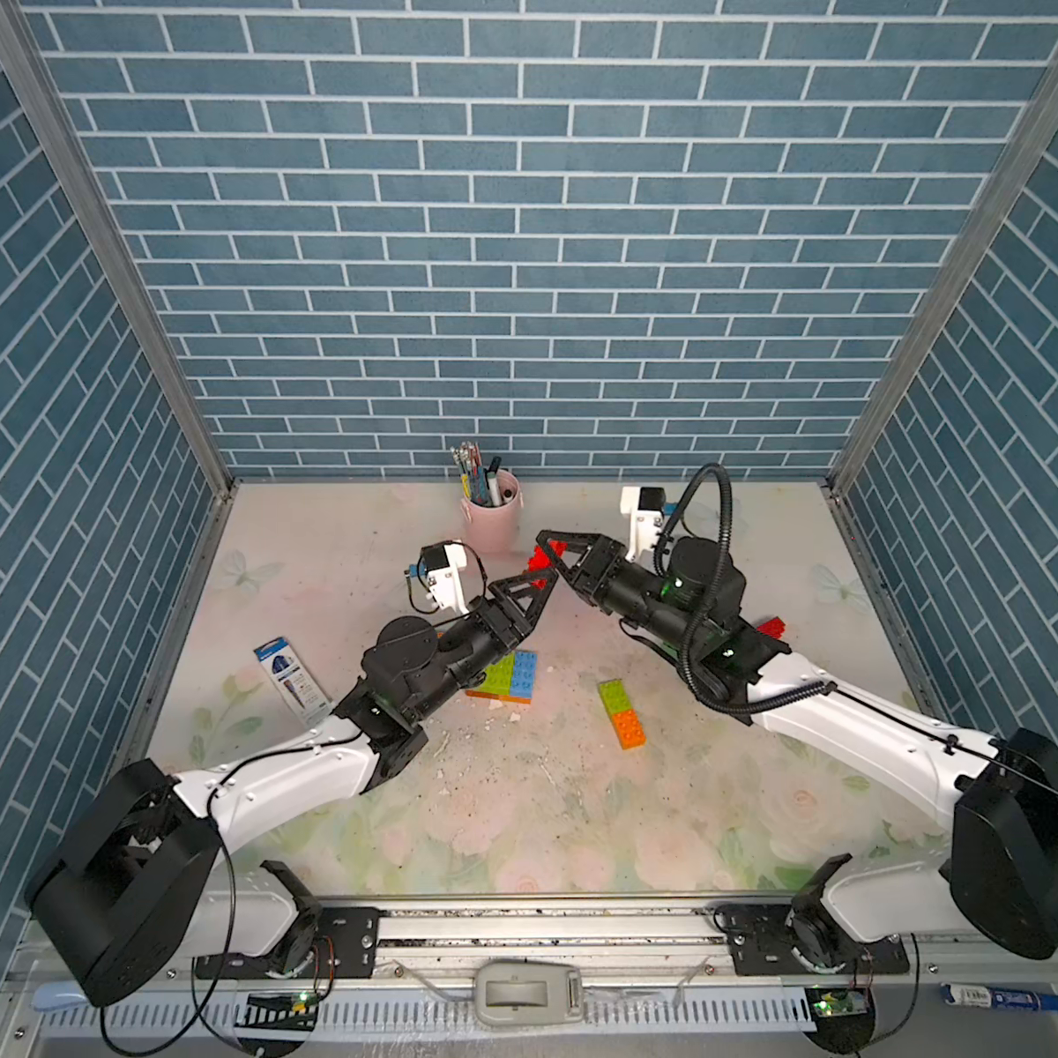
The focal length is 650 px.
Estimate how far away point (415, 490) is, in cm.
124.0
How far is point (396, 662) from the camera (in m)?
0.584
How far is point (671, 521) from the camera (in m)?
0.706
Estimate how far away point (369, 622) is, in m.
1.039
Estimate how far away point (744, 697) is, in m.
0.592
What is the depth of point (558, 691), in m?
0.970
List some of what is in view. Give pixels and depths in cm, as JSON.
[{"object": "pens in cup", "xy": [478, 482], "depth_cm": 103.6}]
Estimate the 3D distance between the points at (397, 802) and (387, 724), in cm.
28.4
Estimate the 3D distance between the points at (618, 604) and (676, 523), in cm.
11.0
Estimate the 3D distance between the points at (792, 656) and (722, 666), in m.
0.062
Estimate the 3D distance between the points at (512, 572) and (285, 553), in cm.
39.5
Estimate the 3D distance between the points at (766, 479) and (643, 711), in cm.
58.9
